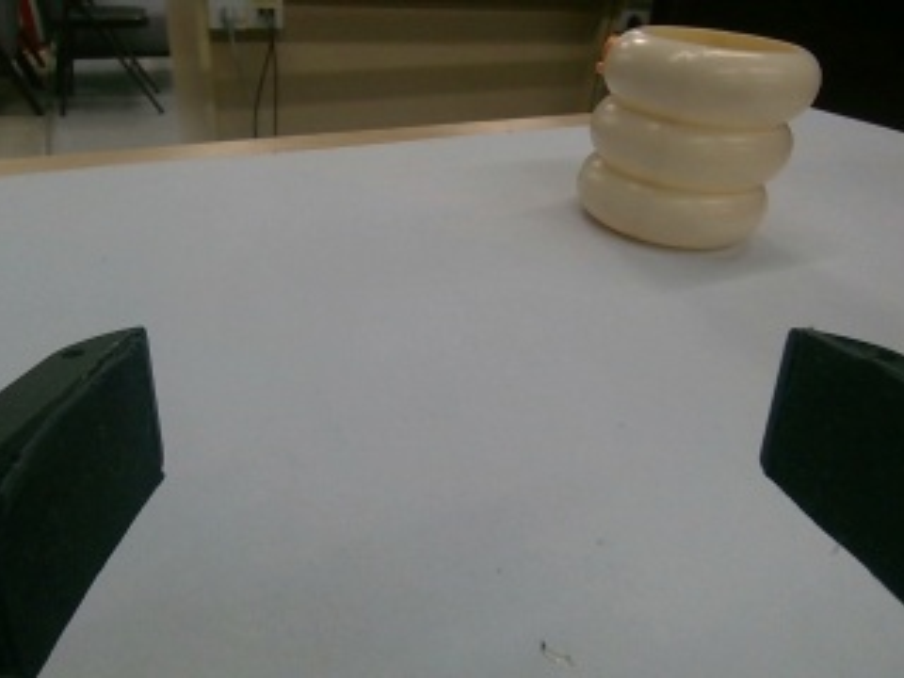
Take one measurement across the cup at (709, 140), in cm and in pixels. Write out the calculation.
Actual size ≈ 10.1 cm
Endpoints: (592, 118), (789, 156)
Size in the image = √((789 − 592)² + (156 − 118)²) = 201 px
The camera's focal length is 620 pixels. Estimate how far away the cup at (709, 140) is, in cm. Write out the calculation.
Depth = focal length × actual size ÷ size in the image = 620 × 10.1 ÷ 201 = 31.2 cm
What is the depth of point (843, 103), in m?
1.084
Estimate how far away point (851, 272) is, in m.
0.328
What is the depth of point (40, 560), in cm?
6.2
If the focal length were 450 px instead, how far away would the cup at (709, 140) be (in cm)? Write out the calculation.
Depth = focal length × actual size ÷ size in the image = 450 × 10.1 ÷ 201 = 22.6 cm
